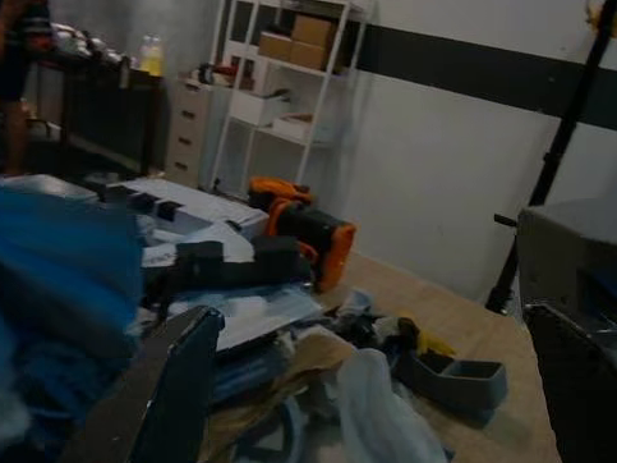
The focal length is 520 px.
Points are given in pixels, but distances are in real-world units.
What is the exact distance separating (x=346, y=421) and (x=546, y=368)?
0.25 meters

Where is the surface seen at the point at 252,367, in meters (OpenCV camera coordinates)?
(-0.033, 0.081, 0.307)

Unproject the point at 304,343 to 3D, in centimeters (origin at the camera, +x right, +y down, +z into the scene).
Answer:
(-0.3, 8.1, 37.5)

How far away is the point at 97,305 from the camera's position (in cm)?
23.4

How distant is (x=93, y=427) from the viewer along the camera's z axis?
2.84 inches

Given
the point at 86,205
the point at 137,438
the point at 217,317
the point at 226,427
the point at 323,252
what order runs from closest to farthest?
1. the point at 137,438
2. the point at 217,317
3. the point at 86,205
4. the point at 226,427
5. the point at 323,252

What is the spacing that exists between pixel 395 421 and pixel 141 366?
281mm

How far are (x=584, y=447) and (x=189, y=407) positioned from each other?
6.6cm

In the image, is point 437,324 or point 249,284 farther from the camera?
point 437,324

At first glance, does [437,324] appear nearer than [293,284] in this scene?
No

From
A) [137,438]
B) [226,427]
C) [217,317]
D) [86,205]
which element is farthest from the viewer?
[226,427]

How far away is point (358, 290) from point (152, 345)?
1.218 feet

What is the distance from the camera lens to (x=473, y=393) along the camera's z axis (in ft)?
1.35

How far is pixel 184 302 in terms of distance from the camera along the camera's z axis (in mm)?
367

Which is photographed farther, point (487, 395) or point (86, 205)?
point (487, 395)

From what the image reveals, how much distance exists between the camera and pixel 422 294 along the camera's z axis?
672 mm

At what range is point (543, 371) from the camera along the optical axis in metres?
0.10

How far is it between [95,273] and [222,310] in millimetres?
143

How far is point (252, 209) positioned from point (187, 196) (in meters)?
0.08

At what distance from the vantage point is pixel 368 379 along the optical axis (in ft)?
1.12

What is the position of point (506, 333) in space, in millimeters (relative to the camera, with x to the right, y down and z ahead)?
(238, 122, 611)

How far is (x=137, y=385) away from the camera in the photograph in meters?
0.08

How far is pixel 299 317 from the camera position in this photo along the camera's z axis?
1.167ft
